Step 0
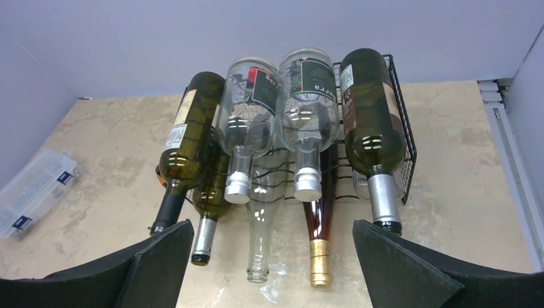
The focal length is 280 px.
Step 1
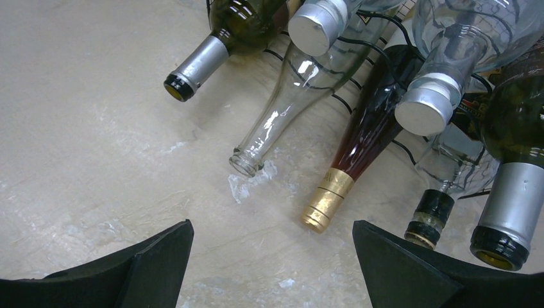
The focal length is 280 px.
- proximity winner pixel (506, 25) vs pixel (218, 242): pixel (506, 25)
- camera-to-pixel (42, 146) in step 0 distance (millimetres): 796
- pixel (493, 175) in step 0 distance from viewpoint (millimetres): 449
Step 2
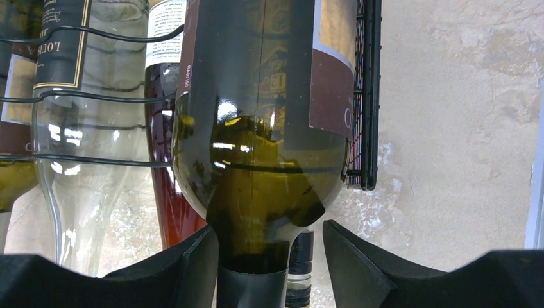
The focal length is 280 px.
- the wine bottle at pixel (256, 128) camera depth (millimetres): 92
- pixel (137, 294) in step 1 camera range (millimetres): 86
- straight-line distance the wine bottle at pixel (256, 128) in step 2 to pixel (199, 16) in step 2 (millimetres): 47
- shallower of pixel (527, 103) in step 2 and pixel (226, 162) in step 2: pixel (226, 162) in step 2
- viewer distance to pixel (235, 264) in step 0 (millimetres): 466
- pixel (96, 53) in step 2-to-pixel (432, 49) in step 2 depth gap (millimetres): 44
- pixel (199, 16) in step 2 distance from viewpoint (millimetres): 99
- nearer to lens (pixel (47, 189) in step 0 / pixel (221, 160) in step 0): pixel (221, 160) in step 0
